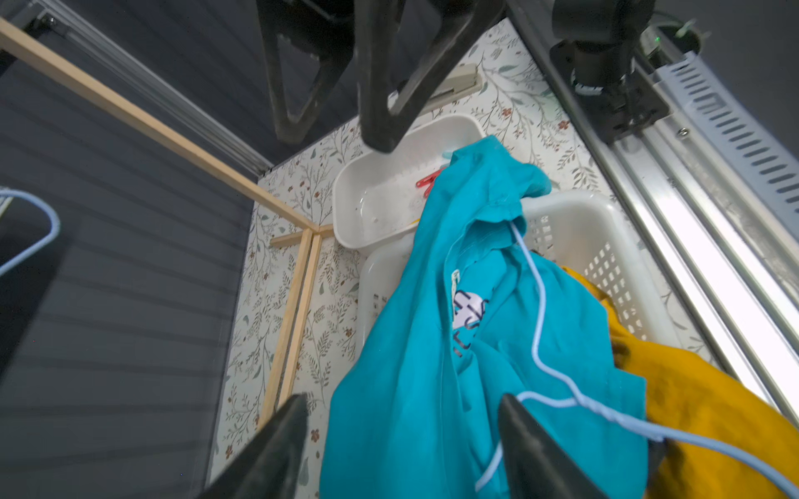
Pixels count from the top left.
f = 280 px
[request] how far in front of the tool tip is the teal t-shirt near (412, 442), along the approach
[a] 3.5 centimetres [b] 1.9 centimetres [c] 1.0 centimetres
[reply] [a] 3.5 centimetres
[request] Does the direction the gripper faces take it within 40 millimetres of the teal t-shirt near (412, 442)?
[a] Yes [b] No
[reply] [b] No
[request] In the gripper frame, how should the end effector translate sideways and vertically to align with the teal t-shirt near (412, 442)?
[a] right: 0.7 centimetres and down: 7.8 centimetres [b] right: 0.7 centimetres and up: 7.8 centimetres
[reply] [a] right: 0.7 centimetres and down: 7.8 centimetres
